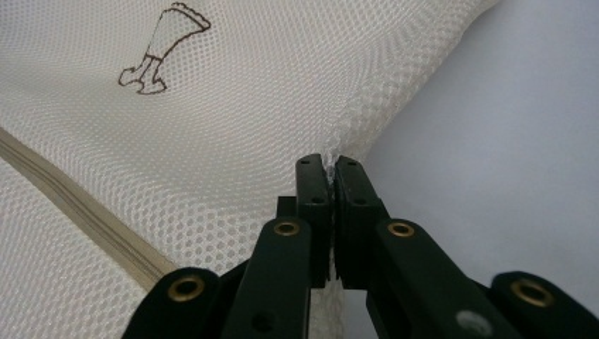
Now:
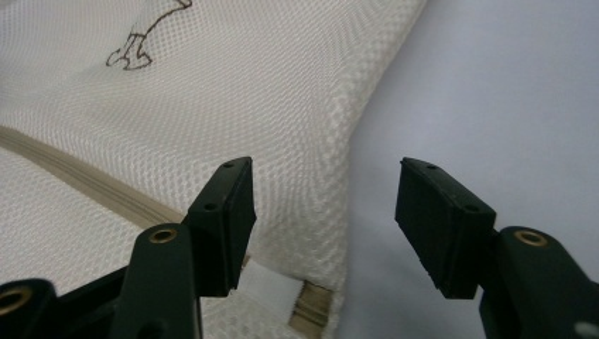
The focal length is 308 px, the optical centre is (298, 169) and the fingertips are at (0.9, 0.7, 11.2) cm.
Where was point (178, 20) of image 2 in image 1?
[196, 44]
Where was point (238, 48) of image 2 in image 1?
[252, 82]
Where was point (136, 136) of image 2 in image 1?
[144, 168]
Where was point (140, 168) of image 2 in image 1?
[143, 207]
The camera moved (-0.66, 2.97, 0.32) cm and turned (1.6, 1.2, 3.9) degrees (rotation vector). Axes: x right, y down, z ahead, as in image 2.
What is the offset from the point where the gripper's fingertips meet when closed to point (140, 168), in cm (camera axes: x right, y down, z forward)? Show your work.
Same point in image 1: (143, 207)
Lens distortion: small
Corrected for the turn = (143, 207) rotated by (-1.6, -1.2, -3.9) degrees = (137, 227)
Shift in y = 227 - 168 = 59 px
Pixels from centre = 227 - 169 = 58 px
Depth = (focal length * move down - pixels from centre * move ahead) / shift = (308 * 2.97 - 58 * 0.32) / 59 = (914.76 - 18.56) / 59 = 896.2 / 59 = 15.2 cm
Right of the camera = (x - centre x) * depth / focal length = (140 - 298) * 15.2 / 308 = -7.8 cm
Down from the camera = (y - centre y) * depth / focal length = (168 - 169) * 15.2 / 308 = 0.0 cm
From the fingertips = (right, down, depth) - fingertips = (-7.8, 0.0, 15.2) - (0.9, 0.7, 11.2) = (-8.7, -0.7, 4.0) cm
Between the fingers? no
